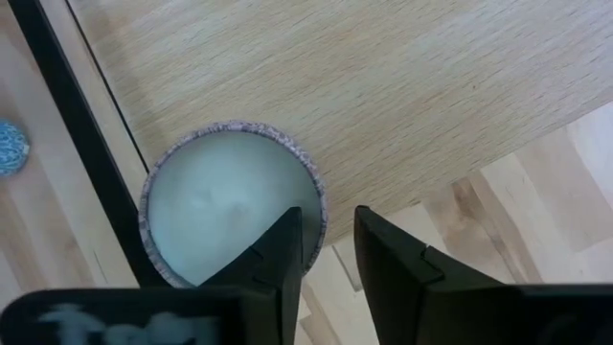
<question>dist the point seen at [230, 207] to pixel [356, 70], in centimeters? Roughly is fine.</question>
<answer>approximately 21 centimeters</answer>
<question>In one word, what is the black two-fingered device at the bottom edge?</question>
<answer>Gripper</answer>
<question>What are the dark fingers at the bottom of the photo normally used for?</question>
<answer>They are used for gripping and picking up objects.</answer>
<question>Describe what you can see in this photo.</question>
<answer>A pale round item with a speckled purplish rim sits on a light wood-grain surface, partly over a black strip. Dark gripper fingers reach in from the bottom edge, close to the round item. A small part of something blue and textured shows at the left edge.</answer>
